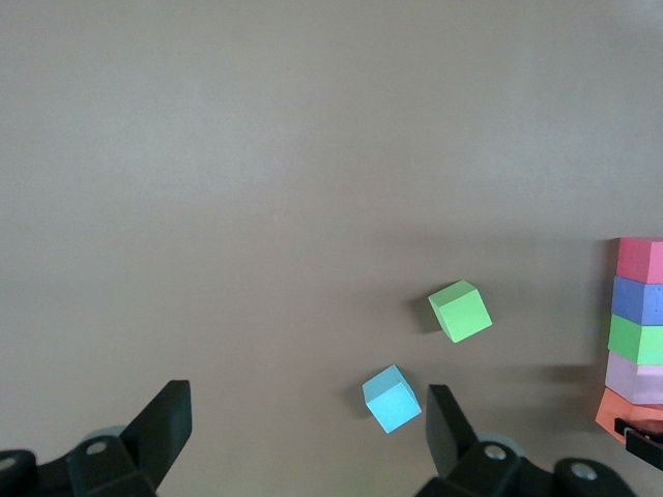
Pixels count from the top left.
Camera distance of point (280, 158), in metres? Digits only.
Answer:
0.575
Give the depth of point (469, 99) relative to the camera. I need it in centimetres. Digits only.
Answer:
56.8
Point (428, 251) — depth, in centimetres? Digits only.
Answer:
60.5
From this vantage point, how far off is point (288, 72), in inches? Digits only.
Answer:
21.8
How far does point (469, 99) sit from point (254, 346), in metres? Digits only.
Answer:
0.485
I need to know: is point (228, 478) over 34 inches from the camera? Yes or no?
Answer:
No.
